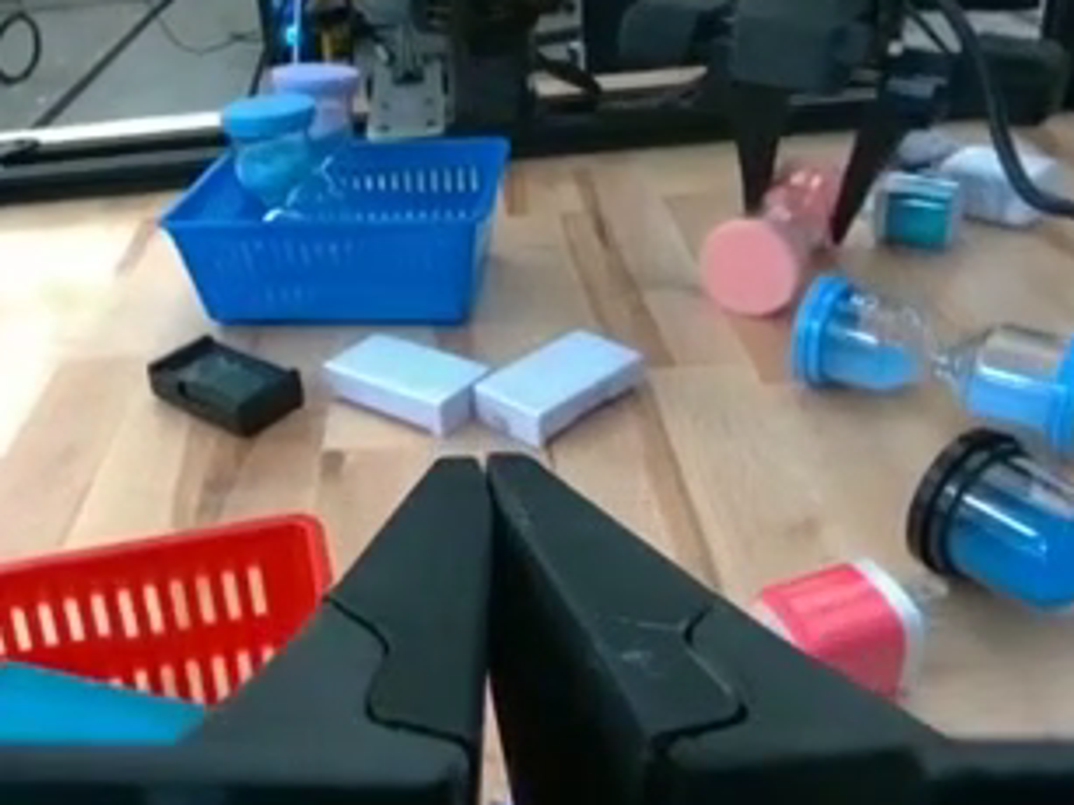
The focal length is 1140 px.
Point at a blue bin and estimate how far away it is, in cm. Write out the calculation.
Pixel: (376, 260)
Edges: (169, 232), (488, 232)
Size in the image = 488 - 169 = 319 px
Physical size: about 14.7 cm
Depth = focal length * physical size / size in the image = 1140 * 14.7 / 319 = 52.5 cm
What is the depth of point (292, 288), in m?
0.529
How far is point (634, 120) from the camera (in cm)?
71.9
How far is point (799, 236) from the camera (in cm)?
48.6
